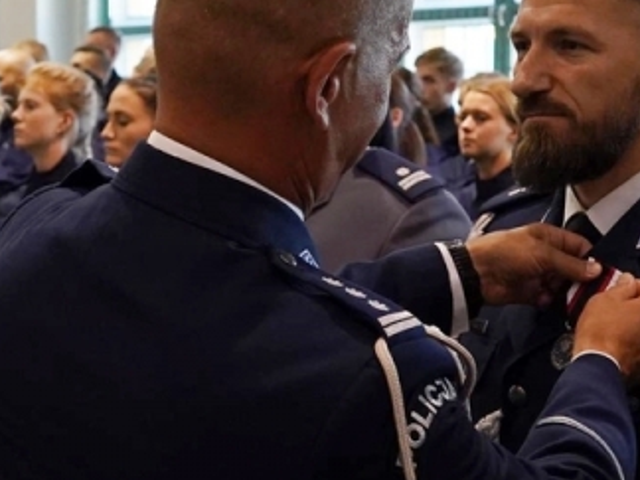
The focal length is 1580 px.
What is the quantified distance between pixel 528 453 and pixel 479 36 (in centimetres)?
800

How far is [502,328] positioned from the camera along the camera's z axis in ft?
6.43

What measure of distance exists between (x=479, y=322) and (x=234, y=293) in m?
0.78

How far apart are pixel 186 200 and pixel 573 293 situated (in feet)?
2.10

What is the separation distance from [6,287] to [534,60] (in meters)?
0.80

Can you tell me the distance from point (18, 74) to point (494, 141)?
79.9 inches

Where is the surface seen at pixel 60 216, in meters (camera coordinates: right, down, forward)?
(-0.24, -0.02, 1.43)

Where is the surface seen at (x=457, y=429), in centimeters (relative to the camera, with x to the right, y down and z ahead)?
(11, 15, 128)

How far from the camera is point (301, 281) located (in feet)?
4.27

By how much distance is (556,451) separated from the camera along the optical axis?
4.62ft

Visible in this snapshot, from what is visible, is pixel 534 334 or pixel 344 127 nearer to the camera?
pixel 344 127

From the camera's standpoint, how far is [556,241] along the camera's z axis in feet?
6.01

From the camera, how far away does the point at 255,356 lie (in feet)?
4.11

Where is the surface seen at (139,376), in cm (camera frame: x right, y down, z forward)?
(-15, 11, 127)

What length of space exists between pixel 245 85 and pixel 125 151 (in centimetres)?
254

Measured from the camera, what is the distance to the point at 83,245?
1354mm

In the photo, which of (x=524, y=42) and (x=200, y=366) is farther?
(x=524, y=42)

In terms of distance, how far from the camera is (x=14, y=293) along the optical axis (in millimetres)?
1371

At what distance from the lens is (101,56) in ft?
22.8

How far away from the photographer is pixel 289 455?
1.23m

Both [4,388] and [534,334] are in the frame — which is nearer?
[4,388]
